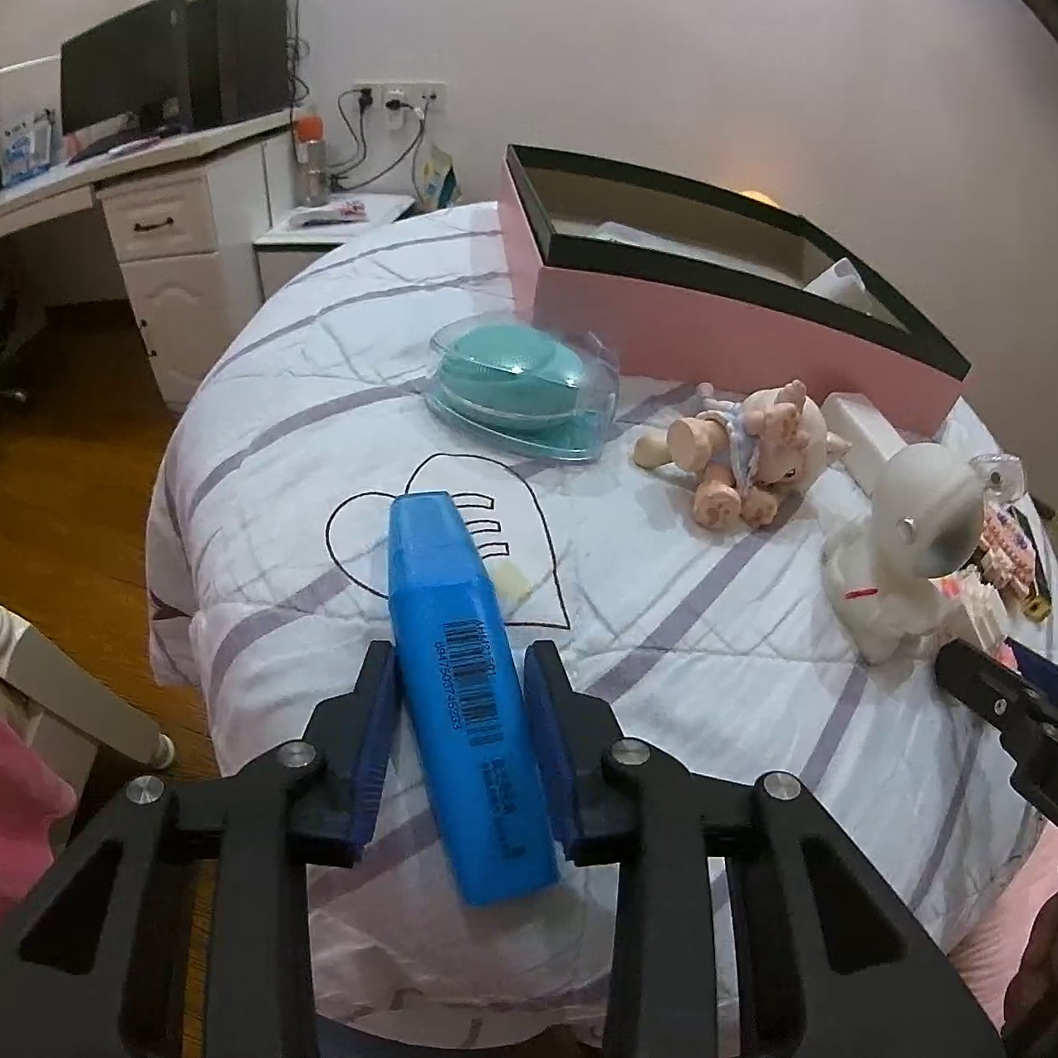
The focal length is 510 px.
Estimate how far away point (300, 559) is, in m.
0.138
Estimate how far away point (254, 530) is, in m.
0.144
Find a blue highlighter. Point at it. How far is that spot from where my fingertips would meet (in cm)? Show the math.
Where the fingertips would meet: at (455, 658), depth ≈ 13.1 cm
Blue highlighter: at (457, 683), depth ≈ 10.6 cm
Ahead = object depth − fingertip depth = 10.6 − 13.1 = -2.5 cm
Right of the fingertips ≈ 0.0 cm
Down from the fingertips ≈ -0.1 cm
Total distance = √(ahead² + right² + down²) = √((-2.5)² + 0.0² + (-0.1)²) = 2.5 cm
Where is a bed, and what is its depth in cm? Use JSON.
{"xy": [677, 626], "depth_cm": 13.1}
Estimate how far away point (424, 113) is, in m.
1.009
